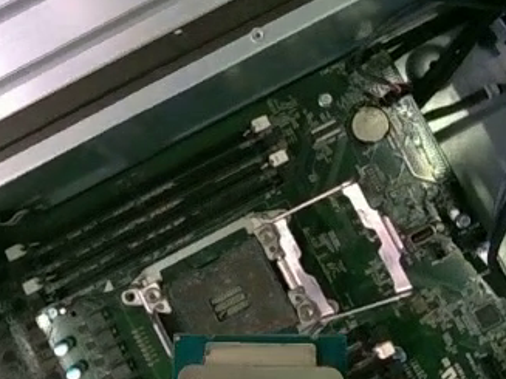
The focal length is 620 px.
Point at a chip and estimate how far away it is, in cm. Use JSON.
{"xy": [232, 296], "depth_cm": 33.3}
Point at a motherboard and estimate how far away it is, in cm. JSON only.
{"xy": [70, 319], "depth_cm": 33.6}
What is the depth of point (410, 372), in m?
0.33
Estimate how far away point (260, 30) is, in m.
0.19
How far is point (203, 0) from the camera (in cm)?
36.8
